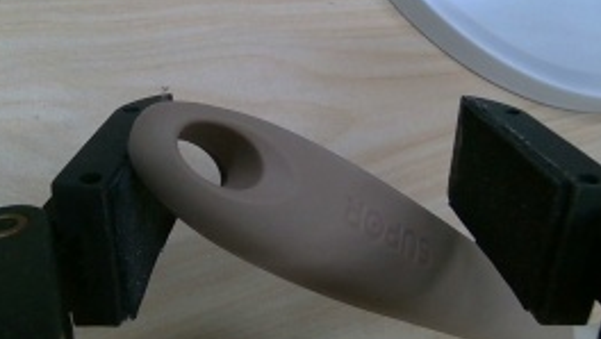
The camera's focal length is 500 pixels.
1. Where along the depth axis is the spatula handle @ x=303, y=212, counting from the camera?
Approx. 8.1 centimetres
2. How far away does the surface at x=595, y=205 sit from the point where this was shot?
Approx. 7.7 centimetres
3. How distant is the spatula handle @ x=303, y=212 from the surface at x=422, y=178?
Approx. 9.9 centimetres
